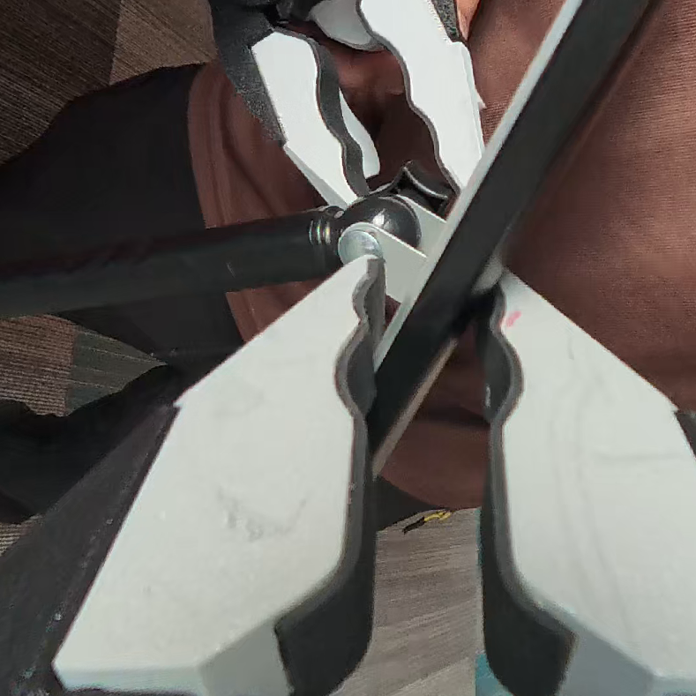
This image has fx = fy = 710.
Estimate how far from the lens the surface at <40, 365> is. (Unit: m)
1.254 m.
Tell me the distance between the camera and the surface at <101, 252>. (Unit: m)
0.314 m.
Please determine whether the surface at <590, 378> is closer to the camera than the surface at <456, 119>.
Yes.
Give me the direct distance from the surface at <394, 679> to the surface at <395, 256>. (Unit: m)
2.173 m.
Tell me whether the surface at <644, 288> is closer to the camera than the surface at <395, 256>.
No.
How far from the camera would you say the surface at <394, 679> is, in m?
2.146 m.
